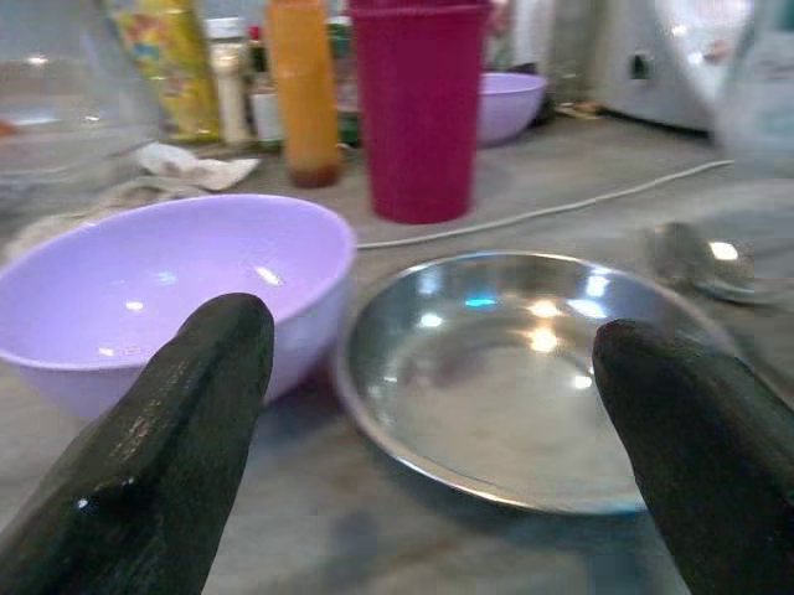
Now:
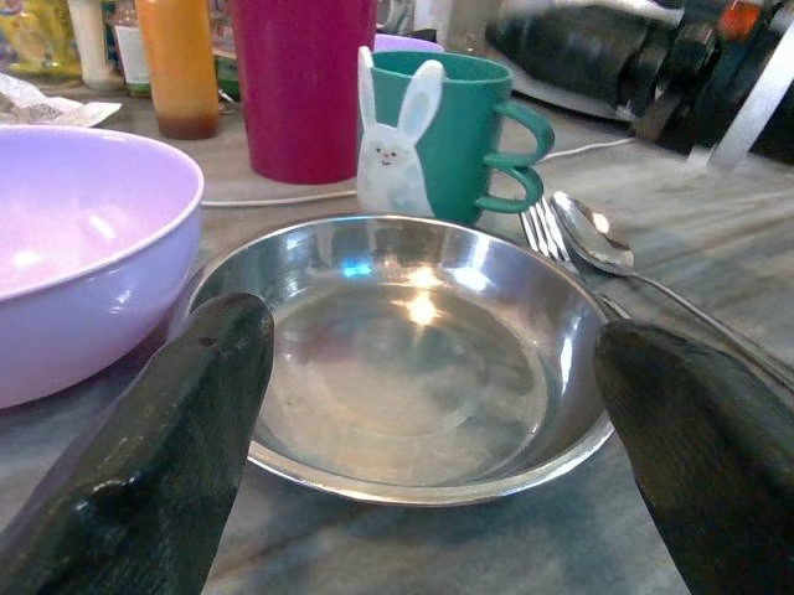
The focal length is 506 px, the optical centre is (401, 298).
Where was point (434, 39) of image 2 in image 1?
[534, 71]
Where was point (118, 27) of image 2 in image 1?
[254, 96]
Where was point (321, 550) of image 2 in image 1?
[474, 555]
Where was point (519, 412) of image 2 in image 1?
hidden
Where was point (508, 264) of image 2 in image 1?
[624, 294]
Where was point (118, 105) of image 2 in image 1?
[254, 162]
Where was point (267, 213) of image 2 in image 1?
[392, 254]
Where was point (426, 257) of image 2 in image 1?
[545, 289]
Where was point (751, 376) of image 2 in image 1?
on the gripper
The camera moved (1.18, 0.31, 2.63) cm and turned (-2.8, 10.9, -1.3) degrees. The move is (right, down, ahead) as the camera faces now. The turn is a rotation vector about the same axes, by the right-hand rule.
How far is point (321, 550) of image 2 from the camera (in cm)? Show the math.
Same point in image 1: (474, 555)
Lens distortion: small
Corrected for the turn = (474, 555) rotated by (2.8, -10.9, 1.3) degrees = (371, 523)
Disparity in x = 371 − 321 = 50 px
Pixels from centre = 371 − 401 = -30 px
Depth = (focal length × move right − pixels from centre × move ahead) / disparity = (506 × 1.18 − (-30) × 2.63) / 50 = (597.08 − (-78.9)) / 50 = 675.98 / 50 = 13.5 cm
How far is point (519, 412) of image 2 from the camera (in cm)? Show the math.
Same point in image 1: hidden, so can't triangulate
Estimated depth ≈ 18.4 cm
